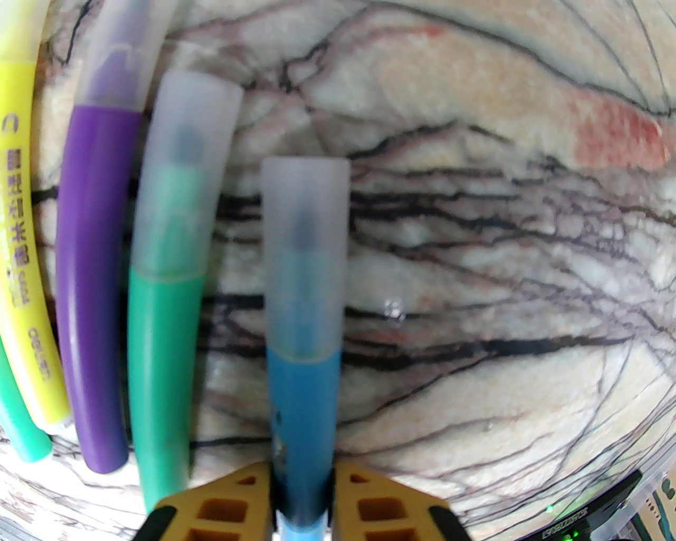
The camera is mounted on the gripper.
Work out how far pixel (371, 159) is from the camera's viewpoint. 6.6 cm
Work out how far pixel (338, 267) is from the camera's viewpoint. 6.2 cm
Work out how far pixel (261, 394) is from the camera's viewpoint. 8.3 cm
Work out how far pixel (46, 478) is from the camera's viewpoint. 10.0 cm
Work out how far pixel (73, 514) is from the camera's viewpoint. 10.9 cm
Work out how far pixel (80, 402) is from the camera's viewpoint. 6.7 cm
How far off is pixel (377, 399) from whoever took this picture? 8.4 cm
If you measured straight from pixel (371, 159) to pixel (338, 267) with a ruler, what would you get? 2.3 cm
